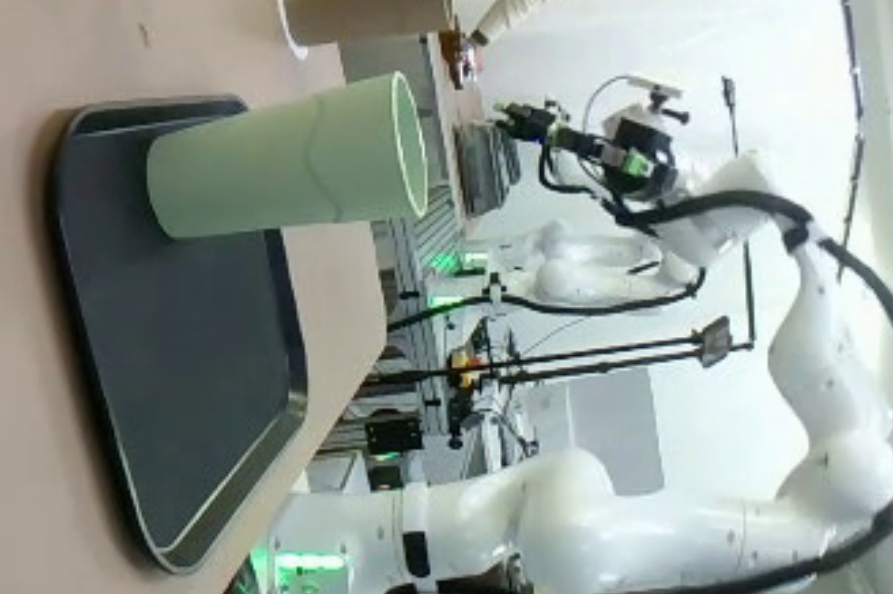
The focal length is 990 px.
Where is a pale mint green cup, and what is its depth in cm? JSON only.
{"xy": [338, 153], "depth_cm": 53.5}
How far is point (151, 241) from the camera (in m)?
0.56
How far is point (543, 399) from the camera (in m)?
2.73
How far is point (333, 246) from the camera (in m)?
0.99
